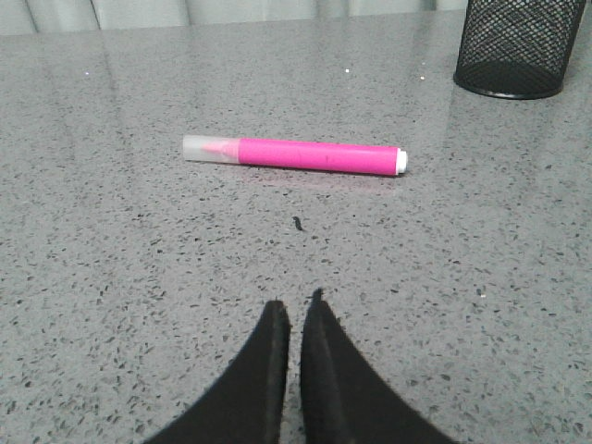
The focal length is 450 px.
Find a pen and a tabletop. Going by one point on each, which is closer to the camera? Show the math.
Pen: at (305, 154), depth ≈ 26.0 cm
Tabletop: at (139, 277), depth ≈ 19.9 cm
Depths: 19.9 < 26.0
Answer: tabletop
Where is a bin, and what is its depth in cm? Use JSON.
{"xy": [518, 46], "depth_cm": 33.6}
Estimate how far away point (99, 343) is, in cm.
17.1
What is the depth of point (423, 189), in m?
0.249
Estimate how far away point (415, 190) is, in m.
0.249
